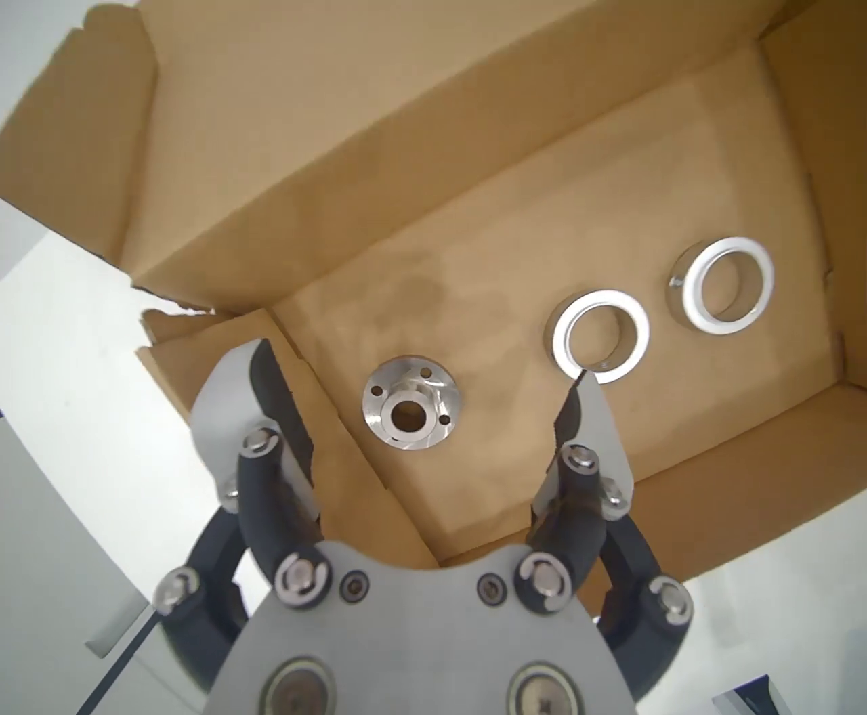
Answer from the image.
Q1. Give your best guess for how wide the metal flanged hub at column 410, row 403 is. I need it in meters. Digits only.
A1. 0.054

